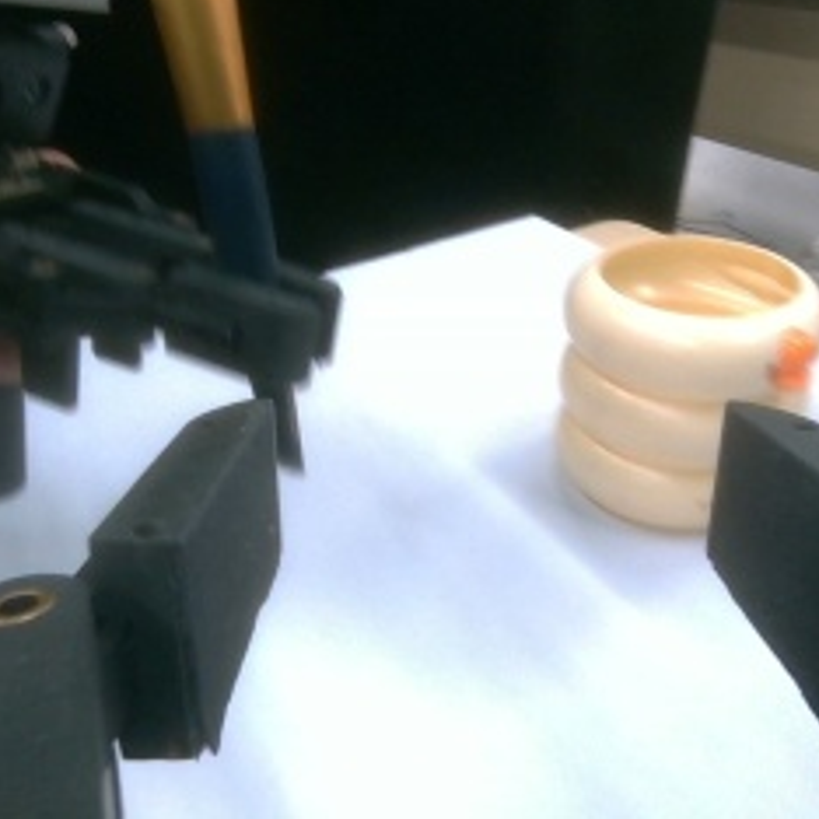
How wide should I open the fingers to get around the cup near (677, 344) in cm? No need to be exact. Tell me briefly. It measures about 9 centimetres.
Could you tell me how long the cup near (677, 344) is in the real world in cm? No need to be exact. Tell me briefly. I'd say 13 centimetres.
